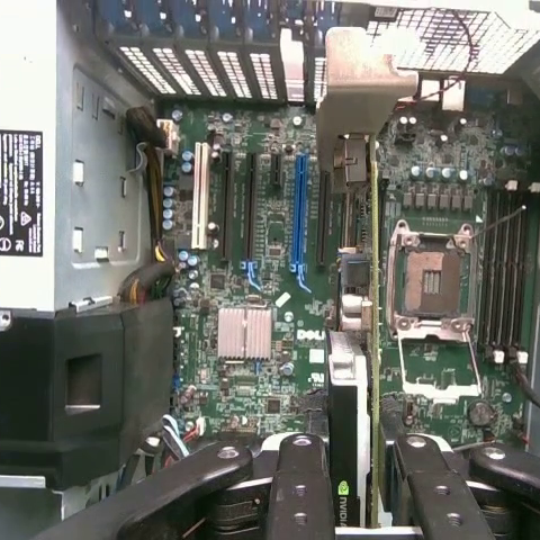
How wide is the CPU socket where the fingers would close on it? Measure in centimetres. Reply in plain English. -> Around 7.7 centimeters, I'd say.
distance from the motherboard at pixel column 271, row 248 to the CPU socket at pixel column 431, row 264? Measure in centimetres. Reply in plain English. -> Estimated: 13.7 centimeters.
